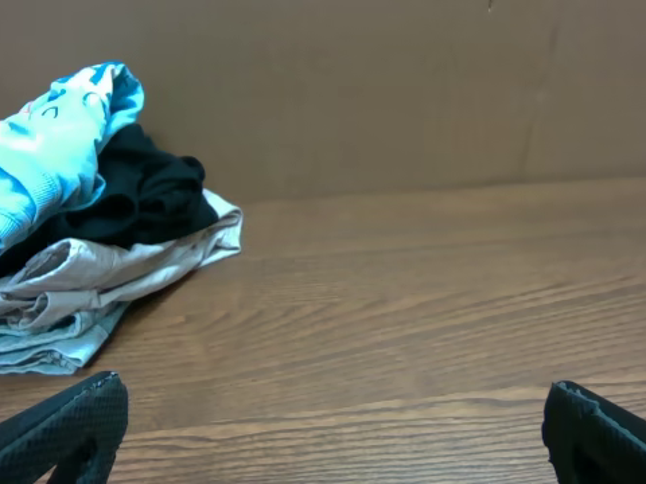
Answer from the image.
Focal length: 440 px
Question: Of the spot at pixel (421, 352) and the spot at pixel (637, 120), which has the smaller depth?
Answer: The spot at pixel (421, 352).

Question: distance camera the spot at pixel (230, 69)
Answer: 0.523 m.

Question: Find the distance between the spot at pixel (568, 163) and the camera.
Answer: 0.651 m.

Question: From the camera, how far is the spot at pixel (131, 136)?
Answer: 0.415 m.

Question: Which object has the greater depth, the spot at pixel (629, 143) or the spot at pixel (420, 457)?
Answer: The spot at pixel (629, 143).

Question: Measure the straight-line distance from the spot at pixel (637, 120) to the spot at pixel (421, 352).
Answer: 0.548 m.

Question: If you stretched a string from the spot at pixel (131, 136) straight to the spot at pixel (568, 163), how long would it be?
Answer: 0.603 m.

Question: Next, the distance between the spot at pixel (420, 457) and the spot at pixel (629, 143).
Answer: 0.625 m.

